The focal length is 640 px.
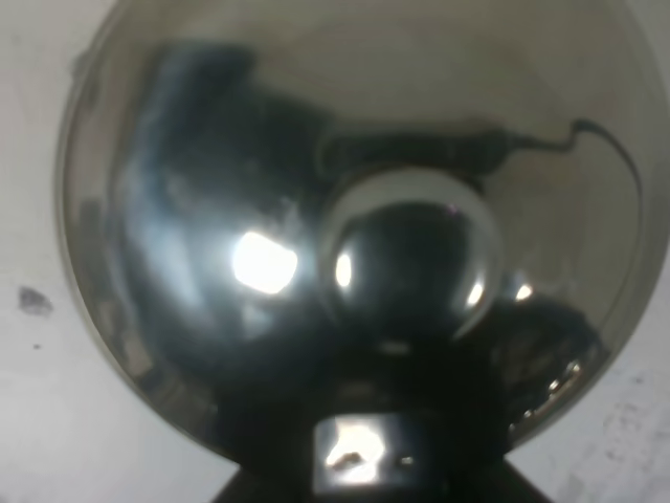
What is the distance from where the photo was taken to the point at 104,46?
0.591 feet

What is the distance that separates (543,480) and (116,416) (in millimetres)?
149

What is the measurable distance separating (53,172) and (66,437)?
0.285ft

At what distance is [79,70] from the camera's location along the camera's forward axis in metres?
0.182

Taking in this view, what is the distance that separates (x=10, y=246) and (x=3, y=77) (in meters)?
0.049

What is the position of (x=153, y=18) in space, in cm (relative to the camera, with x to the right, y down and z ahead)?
(-5.0, -6.4, 17.6)

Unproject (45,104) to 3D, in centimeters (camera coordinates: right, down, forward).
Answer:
(-8.3, -4.2, 18.4)

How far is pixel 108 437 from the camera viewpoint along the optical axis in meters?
0.212

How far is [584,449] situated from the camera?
0.227 meters

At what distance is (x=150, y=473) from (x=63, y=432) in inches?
1.23

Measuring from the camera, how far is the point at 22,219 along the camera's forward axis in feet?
0.628

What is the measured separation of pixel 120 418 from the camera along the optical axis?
21.1cm

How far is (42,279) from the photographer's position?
196mm

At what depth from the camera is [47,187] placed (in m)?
0.190
